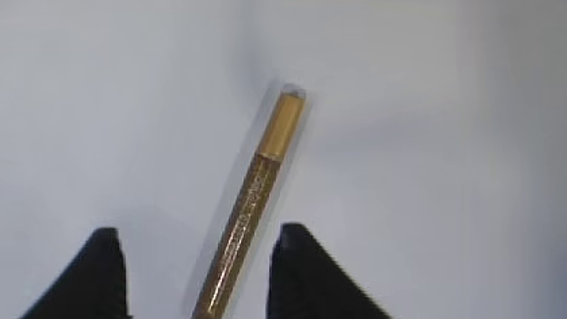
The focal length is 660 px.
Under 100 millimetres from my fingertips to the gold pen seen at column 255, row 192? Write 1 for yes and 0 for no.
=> 0
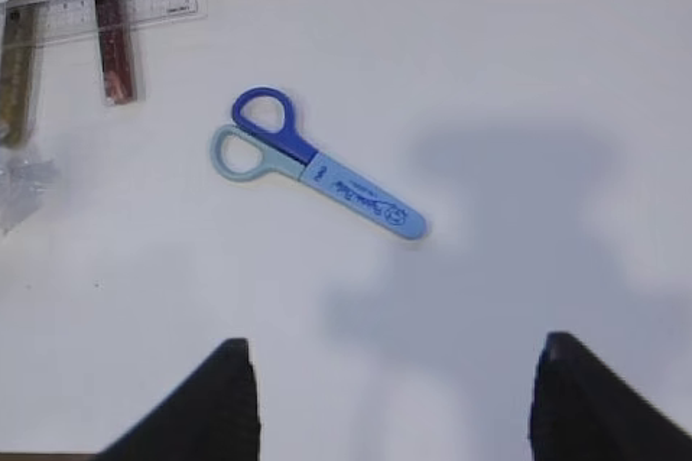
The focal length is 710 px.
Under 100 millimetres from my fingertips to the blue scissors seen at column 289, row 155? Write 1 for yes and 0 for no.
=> 0
